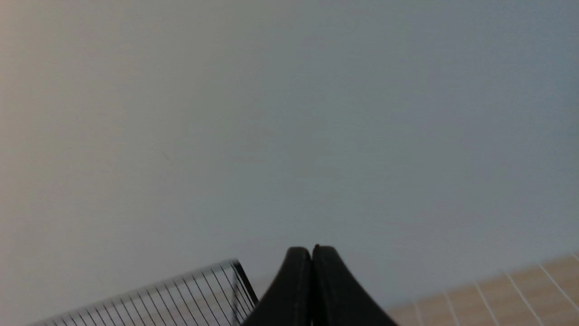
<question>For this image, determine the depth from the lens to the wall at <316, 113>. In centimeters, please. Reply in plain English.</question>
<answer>The camera is separated from the wall at <316, 113> by 53.6 centimeters.</answer>
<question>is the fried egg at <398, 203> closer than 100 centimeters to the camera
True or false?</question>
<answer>I can't answer that: there isn't a fried egg in the photo.</answer>
